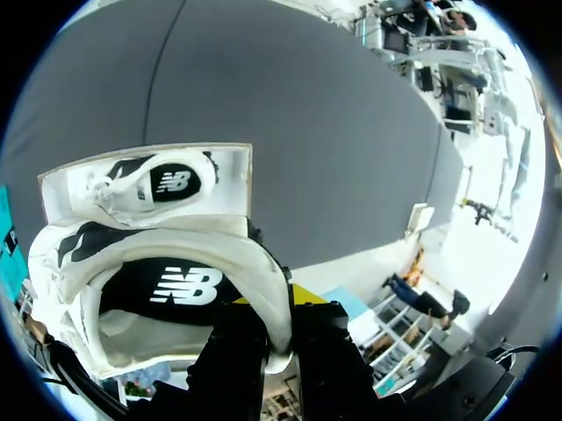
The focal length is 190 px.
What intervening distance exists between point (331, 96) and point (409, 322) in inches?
187.95

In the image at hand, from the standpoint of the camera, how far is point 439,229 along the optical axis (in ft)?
8.858

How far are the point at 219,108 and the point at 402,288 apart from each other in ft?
11.434

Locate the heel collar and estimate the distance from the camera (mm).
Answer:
[262, 289], 78 mm

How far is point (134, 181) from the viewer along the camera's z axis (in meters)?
0.184

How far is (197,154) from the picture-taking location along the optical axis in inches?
8.22

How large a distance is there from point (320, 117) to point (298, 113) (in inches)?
2.35

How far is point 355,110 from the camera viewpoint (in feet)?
1.302

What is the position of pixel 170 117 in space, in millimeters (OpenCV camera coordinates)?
(-189, -168, 242)

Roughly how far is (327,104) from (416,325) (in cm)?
423.8

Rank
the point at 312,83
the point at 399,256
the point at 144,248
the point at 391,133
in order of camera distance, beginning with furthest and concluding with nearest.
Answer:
the point at 399,256 > the point at 391,133 > the point at 312,83 > the point at 144,248

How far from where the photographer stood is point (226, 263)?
0.081 metres

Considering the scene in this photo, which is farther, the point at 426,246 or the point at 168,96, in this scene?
the point at 426,246

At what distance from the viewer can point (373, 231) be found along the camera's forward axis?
24.91 inches

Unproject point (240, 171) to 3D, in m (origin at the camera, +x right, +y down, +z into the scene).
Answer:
(-0.058, -0.061, 0.248)

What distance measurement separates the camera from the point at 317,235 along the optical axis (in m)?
0.500

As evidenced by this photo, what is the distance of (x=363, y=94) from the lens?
0.386 meters

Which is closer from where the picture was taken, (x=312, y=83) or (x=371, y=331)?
(x=312, y=83)

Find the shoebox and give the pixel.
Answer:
[233, 189]
